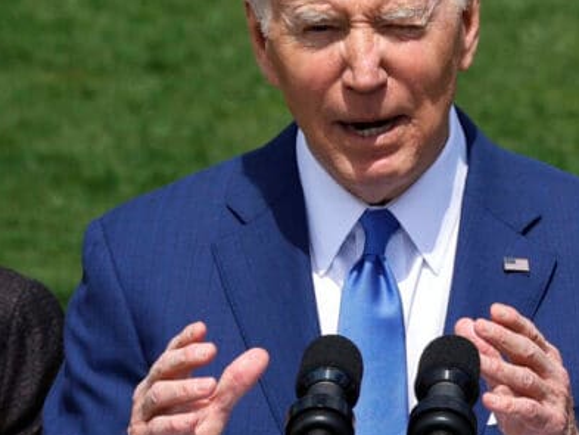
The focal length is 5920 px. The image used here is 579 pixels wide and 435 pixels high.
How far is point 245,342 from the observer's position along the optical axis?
8148mm

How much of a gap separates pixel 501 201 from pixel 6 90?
15066 mm

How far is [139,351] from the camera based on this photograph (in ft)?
26.9

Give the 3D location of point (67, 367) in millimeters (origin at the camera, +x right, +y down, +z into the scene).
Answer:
(-315, 213, 8377)

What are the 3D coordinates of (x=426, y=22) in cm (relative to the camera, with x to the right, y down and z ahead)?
(18, -26, 790)

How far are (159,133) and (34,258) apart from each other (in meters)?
2.00

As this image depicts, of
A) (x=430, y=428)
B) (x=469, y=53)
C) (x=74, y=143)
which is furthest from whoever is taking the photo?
(x=74, y=143)

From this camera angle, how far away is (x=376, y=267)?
8.18 m

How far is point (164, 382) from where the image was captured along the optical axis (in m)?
7.18

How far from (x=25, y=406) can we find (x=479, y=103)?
12399mm

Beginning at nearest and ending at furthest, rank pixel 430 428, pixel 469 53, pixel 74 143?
1. pixel 430 428
2. pixel 469 53
3. pixel 74 143

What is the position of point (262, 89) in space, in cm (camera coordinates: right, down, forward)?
(-10, -50, 2299)

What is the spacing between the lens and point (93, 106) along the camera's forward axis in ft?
75.3

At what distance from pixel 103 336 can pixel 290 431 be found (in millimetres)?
1283

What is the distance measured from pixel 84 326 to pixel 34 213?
42.3 ft

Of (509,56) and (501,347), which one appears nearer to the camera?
(501,347)

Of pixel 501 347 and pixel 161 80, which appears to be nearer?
pixel 501 347

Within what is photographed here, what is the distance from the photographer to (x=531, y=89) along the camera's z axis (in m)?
22.7

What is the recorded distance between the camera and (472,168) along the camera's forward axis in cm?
838

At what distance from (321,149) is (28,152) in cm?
1420

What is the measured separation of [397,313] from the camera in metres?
8.07

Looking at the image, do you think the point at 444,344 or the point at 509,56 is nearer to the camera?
the point at 444,344

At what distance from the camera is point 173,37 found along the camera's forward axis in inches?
946
